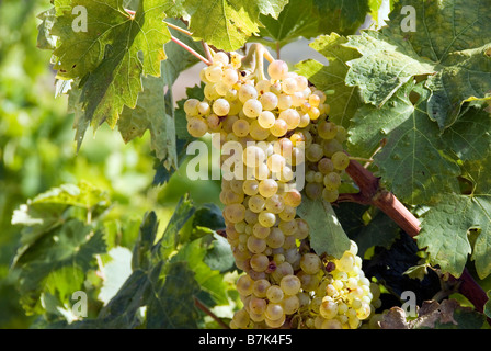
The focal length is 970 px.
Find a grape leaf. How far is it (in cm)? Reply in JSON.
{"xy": [160, 103], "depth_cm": 77.2}
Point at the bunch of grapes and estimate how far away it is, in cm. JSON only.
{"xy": [274, 195], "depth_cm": 68.6}
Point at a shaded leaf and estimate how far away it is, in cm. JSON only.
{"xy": [323, 227], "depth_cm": 70.3}
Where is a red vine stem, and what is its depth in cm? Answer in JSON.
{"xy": [190, 51], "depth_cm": 73.6}
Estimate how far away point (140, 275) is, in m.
0.887
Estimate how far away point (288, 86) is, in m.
0.688
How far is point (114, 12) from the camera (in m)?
0.730
